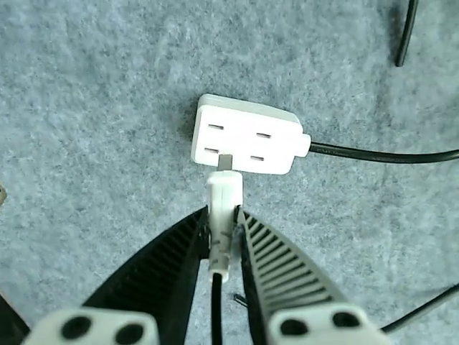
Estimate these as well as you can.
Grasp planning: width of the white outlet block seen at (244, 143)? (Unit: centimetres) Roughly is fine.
3 centimetres
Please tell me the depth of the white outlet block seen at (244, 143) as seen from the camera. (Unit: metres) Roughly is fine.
0.15 metres
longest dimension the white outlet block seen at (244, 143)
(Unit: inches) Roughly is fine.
2 inches
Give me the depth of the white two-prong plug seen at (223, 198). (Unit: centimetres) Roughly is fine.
13 centimetres
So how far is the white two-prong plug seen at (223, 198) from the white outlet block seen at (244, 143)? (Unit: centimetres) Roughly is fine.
3 centimetres
